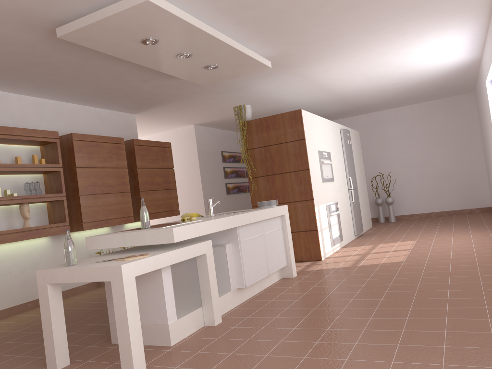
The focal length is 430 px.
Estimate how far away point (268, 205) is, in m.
4.693
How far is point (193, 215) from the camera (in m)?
3.776
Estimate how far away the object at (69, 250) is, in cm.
278.3
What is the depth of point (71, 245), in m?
2.884
